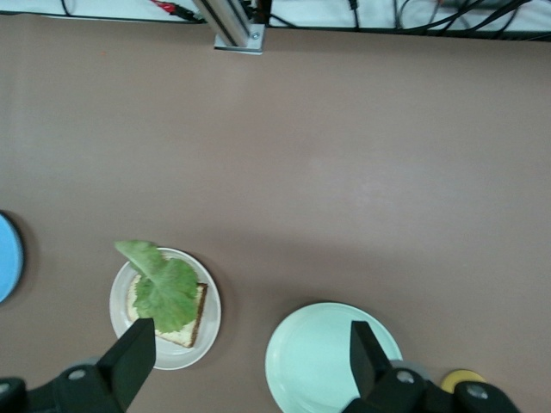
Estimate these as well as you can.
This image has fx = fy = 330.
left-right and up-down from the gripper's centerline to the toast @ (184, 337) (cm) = 13.9 left and 19.7 down
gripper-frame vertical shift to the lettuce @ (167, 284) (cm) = 10.6 down
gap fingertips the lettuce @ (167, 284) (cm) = 41.2
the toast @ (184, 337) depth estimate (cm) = 54.5
